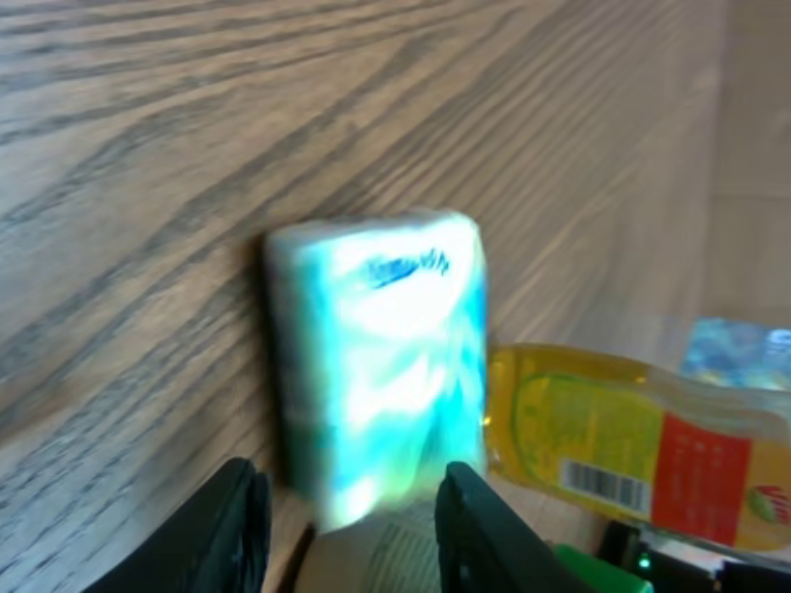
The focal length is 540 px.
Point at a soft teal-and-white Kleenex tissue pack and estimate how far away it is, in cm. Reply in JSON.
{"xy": [376, 279], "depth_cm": 12.8}
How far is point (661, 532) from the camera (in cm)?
19.5
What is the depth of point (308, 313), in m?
0.122
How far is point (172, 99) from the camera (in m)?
0.108
